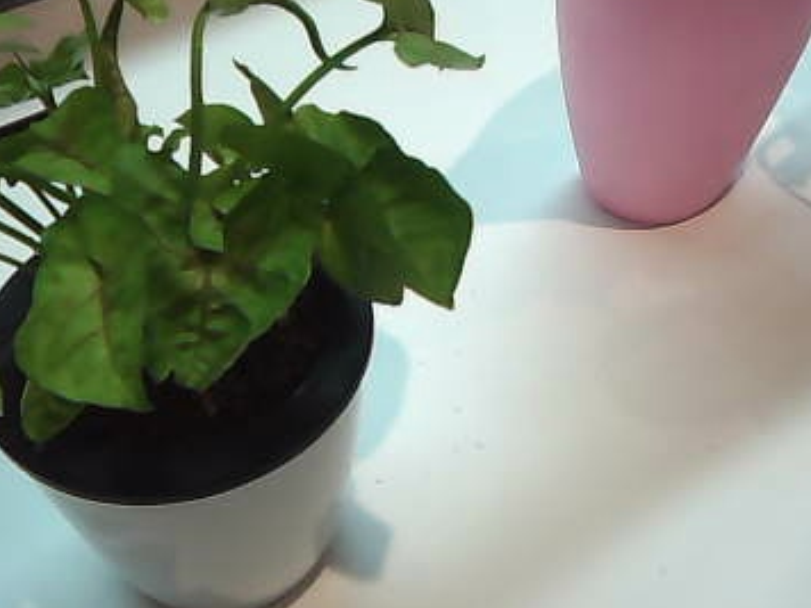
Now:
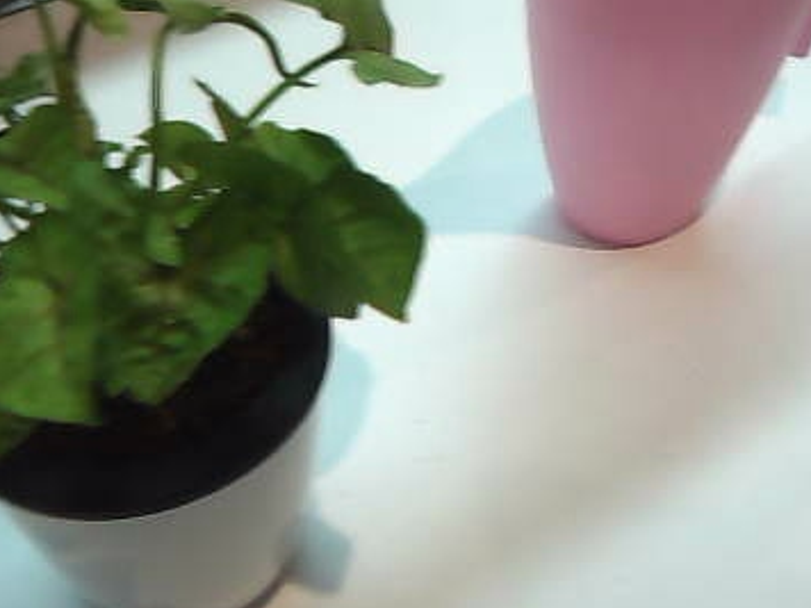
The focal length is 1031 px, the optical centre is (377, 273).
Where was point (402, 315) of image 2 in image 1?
[448, 300]
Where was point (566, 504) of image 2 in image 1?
[605, 491]
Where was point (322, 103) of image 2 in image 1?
[361, 86]
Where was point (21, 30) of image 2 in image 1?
[59, 12]
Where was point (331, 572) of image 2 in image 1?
[370, 559]
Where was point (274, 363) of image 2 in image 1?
[314, 348]
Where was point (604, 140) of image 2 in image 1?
[645, 122]
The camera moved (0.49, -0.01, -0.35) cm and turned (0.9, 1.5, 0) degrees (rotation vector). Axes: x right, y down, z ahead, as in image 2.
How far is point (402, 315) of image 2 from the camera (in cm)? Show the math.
Match in image 1: (448, 300)
Lens distortion: small
Without the rotation = (448, 300) rotated by (-0.9, -1.5, 0) degrees = (421, 316)
Parallax in x = 421 - 402 = 19 px
Pixels from centre = 421 - 377 = 44 px
Depth = (focal length * move right - pixels from centre * move ahead) / parallax = (1031 * 0.49 - 44 * (-0.35)) / 19 = (505.19 - (-15.4)) / 19 = 520.59 / 19 = 27.4 cm
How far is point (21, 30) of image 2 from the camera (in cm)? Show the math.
Match in image 1: (59, 12)
Lens distortion: small
Without the rotation = (59, 12) rotated by (-0.9, -1.5, 0) degrees = (30, 27)
Parallax in x = 30 - 21 = 9 px, too small to triangulate
Depth ≈ 72.8 cm
